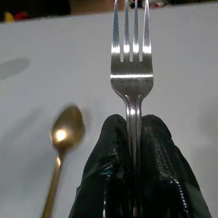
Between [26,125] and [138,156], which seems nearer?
[138,156]

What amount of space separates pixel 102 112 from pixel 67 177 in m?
0.096

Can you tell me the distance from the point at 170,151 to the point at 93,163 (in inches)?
1.12

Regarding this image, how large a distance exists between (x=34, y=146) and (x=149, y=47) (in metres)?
0.181

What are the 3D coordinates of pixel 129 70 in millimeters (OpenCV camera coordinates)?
(13, -24, 116)

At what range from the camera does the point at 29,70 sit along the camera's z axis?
1.265 feet

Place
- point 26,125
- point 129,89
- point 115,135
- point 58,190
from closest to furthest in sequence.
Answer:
1. point 115,135
2. point 129,89
3. point 58,190
4. point 26,125

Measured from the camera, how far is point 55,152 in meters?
0.216

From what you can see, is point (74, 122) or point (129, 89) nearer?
point (129, 89)

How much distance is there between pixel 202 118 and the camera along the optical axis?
0.703 feet

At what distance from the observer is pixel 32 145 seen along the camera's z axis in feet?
0.757

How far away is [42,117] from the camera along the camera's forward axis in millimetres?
266

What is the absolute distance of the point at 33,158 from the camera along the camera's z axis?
0.707 ft

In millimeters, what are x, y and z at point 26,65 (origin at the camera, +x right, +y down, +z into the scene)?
(-178, -94, 405)

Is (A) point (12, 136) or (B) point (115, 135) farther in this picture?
(A) point (12, 136)

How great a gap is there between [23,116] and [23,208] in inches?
5.41

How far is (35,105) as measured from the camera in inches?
11.45

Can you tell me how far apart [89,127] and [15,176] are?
0.312ft

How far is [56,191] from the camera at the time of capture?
0.595ft

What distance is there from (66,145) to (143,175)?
0.157m

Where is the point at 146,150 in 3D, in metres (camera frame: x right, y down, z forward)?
(0.015, 0.016, 0.072)

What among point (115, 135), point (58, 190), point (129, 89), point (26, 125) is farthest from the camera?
point (26, 125)

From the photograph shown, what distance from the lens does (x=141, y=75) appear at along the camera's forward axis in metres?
0.113
